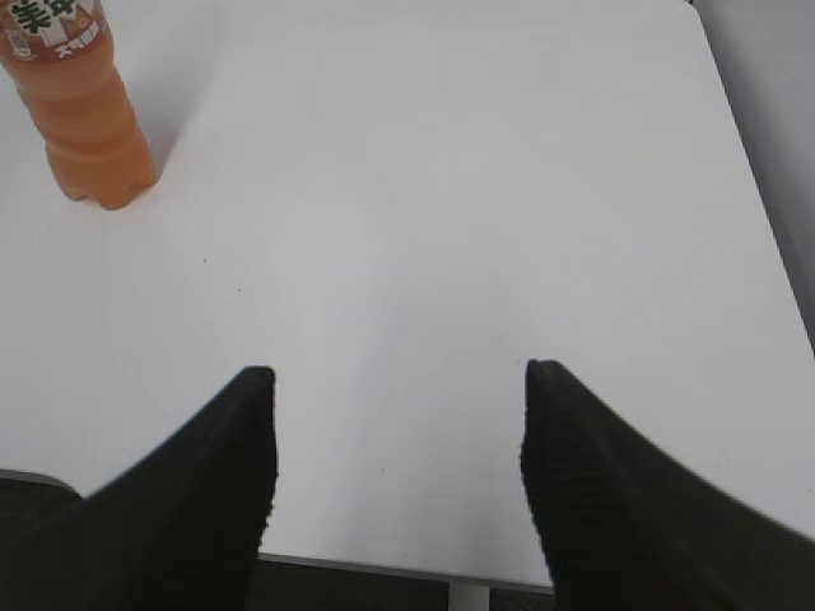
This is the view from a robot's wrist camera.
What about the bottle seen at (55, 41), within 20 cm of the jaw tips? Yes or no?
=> No.
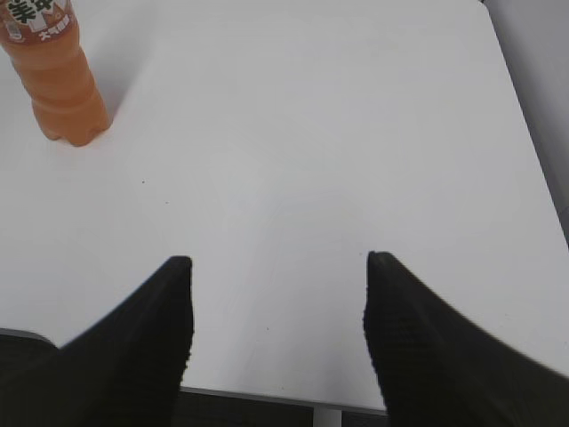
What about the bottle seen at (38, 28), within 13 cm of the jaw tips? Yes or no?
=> No.
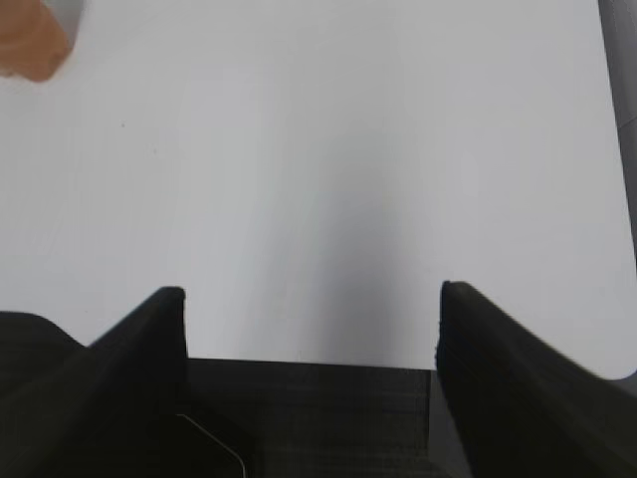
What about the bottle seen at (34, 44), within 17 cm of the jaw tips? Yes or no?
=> No.
